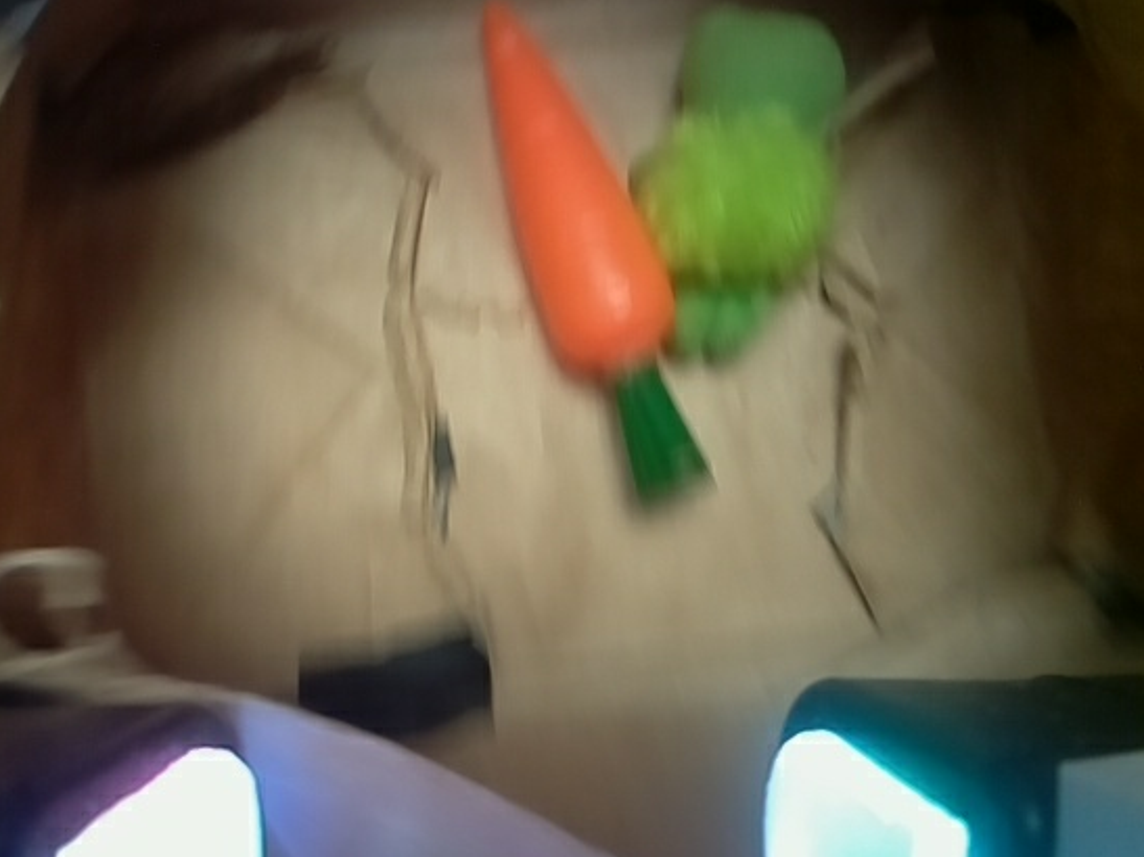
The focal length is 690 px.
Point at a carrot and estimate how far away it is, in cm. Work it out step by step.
Pixel: (597, 274)
Edges: (526, 267), (642, 224)
Span in pixels = sqrt((642 - 526)^2 + (267 - 224)^2) = 124 px
Actual span: about 2.8 cm
Distance from the camera = focal length * actual span / span in pixels = 690 * 2.8 / 124 = 15.6 cm
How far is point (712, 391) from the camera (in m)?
0.17
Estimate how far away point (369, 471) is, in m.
0.17
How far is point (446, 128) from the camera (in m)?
0.17
